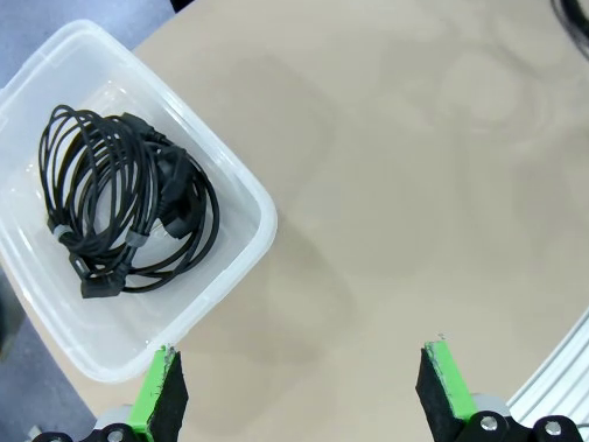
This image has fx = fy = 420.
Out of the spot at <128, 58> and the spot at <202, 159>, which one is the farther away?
The spot at <202, 159>.

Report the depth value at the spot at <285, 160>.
17.2 inches.

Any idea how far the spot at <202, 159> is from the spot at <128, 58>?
4.9 inches.

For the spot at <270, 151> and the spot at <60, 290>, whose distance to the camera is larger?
The spot at <270, 151>.

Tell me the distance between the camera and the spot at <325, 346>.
15.5 inches.

